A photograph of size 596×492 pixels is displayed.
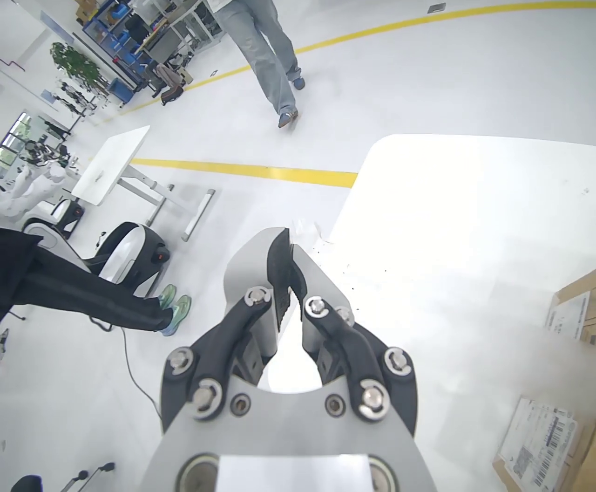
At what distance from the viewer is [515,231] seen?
31.6cm

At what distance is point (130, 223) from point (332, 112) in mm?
1746

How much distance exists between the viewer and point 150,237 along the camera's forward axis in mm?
1645

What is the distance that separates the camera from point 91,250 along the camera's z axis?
2.577 metres

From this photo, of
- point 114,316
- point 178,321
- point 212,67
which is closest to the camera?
point 114,316

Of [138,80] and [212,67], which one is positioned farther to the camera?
[138,80]

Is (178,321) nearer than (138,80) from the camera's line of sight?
Yes

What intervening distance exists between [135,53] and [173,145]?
275.2 centimetres

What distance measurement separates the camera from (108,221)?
2.650m

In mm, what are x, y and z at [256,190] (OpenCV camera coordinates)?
(-239, -407, 1568)

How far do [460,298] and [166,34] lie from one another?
549.4 centimetres

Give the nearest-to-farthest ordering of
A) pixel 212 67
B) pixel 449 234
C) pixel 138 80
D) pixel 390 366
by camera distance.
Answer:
1. pixel 390 366
2. pixel 449 234
3. pixel 212 67
4. pixel 138 80

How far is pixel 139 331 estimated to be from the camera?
62.14 inches

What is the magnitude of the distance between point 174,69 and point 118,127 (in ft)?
6.043

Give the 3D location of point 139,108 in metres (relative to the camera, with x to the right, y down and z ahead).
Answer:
(-2.928, -2.708, 4.117)

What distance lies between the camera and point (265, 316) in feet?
0.292

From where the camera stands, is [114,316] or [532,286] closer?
[532,286]

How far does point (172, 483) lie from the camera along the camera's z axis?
0.044 metres

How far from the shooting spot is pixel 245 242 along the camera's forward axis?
1.429 meters

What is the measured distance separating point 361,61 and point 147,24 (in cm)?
435.7

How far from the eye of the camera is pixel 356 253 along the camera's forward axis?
1.392 feet

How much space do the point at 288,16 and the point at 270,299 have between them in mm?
3797

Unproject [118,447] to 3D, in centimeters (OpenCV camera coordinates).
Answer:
(-107.4, 124.3, 125.9)
